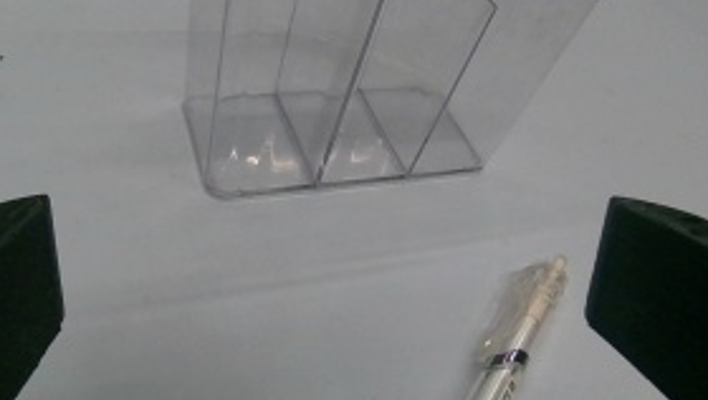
If I'm looking through this camera, how far away is the spot at <456, 224>? Use mm. Leave out the unit. Answer: 228
Camera distance of the spot at <408, 193>? Use mm. Leave out the unit. Answer: 231
Between the pen at pixel <496, 373> and the spot at <109, 69>, which is further from where the shot was taken? Answer: spot at <109, 69>
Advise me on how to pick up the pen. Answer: Grip it gently across its barrel.
Would you say the spot at <395, 100> lies more than 300 mm from where the camera is? Write 1 for yes and 0 for no. Answer: 0
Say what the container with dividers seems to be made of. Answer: It seems to be made of clear, rigid plastic.
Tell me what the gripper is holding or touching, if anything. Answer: The gripper's jaws are open and don't appear to be holding or touching anything.
